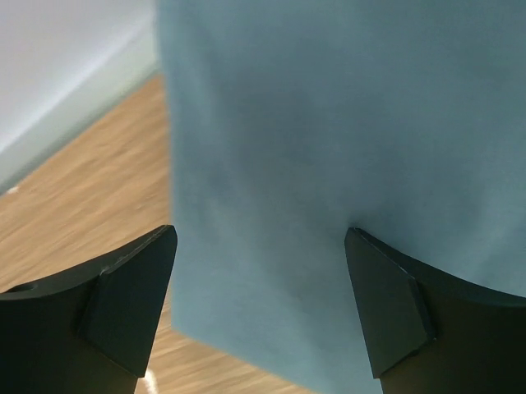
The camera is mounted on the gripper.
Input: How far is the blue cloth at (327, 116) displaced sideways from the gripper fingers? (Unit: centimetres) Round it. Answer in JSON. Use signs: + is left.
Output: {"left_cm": -3}
